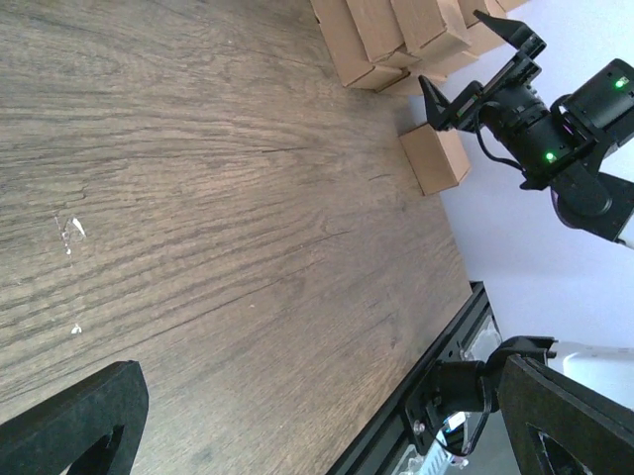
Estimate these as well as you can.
camera distance: the surface at column 556, row 41 less than the surface at column 69, row 282?
no

From the camera, how far is the surface at column 500, row 184, in centimetres?
around 71.6 cm

I want to know how far the surface at column 17, row 302 is from the camera. (Unit: centimetres)
around 20.9 cm

Has the surface at column 418, row 150 got more than 30 cm of space between it and the camera?
yes

how far away is the surface at column 556, row 41 from the surface at column 31, row 313
(Unit: centimetres)
around 76.3 cm

